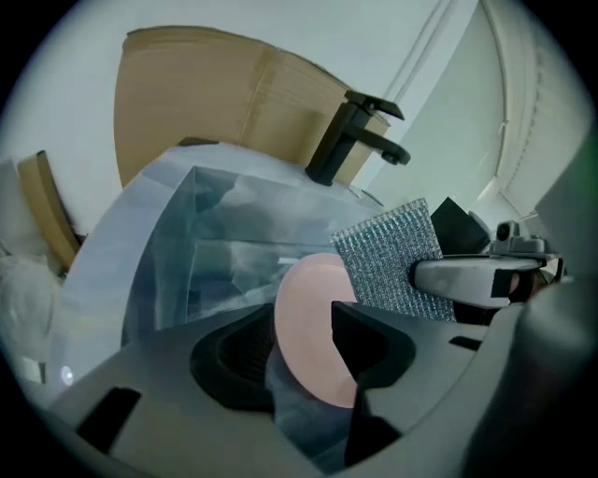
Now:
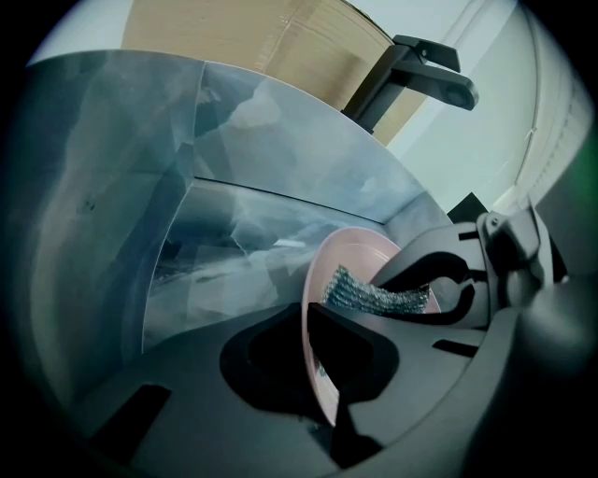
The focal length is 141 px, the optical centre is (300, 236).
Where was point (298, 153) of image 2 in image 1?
[273, 215]
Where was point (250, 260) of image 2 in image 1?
[247, 297]
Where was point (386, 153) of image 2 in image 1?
[342, 202]
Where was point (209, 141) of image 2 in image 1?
[207, 215]
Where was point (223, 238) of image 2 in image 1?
[226, 284]
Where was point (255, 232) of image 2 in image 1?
[248, 277]
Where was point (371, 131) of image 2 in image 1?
[330, 183]
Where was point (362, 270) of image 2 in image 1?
[327, 294]
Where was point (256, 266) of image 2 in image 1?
[251, 301]
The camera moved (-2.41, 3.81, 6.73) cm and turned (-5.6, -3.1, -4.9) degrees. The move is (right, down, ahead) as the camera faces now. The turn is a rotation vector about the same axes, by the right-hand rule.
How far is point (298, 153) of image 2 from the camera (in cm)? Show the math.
Same point in image 1: (273, 215)
Lens distortion: too large to triangulate
Depth by eye ≈ 14.7 cm
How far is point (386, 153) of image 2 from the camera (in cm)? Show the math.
Same point in image 1: (342, 202)
Lens distortion: too large to triangulate
Depth by eye ≈ 15.8 cm
